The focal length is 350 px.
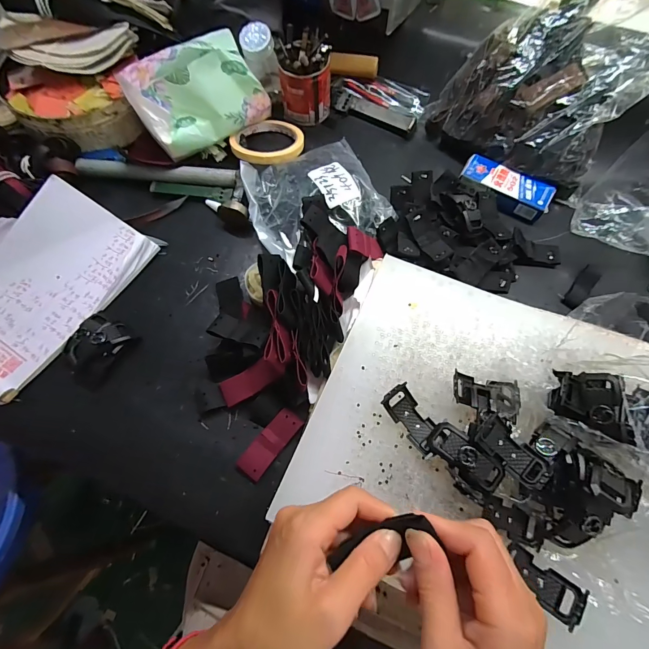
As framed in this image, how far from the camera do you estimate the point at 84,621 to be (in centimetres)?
84.6

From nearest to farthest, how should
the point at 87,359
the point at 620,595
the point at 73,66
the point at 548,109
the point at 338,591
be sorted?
1. the point at 338,591
2. the point at 620,595
3. the point at 87,359
4. the point at 548,109
5. the point at 73,66

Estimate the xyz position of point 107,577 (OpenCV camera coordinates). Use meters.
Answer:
(-0.544, 0.633, 0.874)

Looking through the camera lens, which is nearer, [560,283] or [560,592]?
[560,592]

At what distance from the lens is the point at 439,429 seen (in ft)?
0.913

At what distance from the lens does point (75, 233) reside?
1.264 ft

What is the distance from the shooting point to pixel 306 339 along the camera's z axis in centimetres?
32.4

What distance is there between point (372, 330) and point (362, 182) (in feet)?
0.590

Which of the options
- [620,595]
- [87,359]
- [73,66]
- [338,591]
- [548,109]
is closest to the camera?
[338,591]

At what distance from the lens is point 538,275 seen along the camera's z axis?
403mm

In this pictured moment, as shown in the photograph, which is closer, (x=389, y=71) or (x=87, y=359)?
(x=87, y=359)

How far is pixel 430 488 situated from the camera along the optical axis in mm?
274

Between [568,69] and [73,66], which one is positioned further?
[73,66]

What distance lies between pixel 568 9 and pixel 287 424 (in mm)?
516

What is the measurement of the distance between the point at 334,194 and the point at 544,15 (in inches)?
11.53

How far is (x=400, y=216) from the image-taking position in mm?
399

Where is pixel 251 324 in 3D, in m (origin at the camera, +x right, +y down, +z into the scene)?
(-0.073, 0.000, 0.349)

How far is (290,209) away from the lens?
0.387m

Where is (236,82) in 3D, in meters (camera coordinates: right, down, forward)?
(-0.105, -0.289, 0.416)

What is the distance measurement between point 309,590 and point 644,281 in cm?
46.1

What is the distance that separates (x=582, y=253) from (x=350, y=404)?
1.080ft

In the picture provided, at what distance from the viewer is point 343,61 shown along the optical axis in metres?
0.455

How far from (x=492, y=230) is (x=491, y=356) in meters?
0.159
